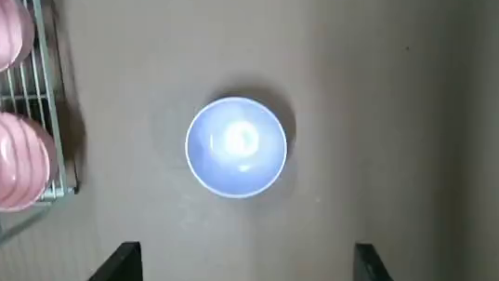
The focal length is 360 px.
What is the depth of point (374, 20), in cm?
49.9
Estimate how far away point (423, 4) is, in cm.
49.3
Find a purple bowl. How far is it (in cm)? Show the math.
Location: (236, 146)
Endpoints: (185, 147), (287, 147)
Apparent size = 287 − 185 = 102 px
Actual size ≈ 13.9 cm
Depth = focal length × actual size / apparent size = 360 × 13.9 / 102 = 49.1 cm
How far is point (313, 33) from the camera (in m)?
0.504
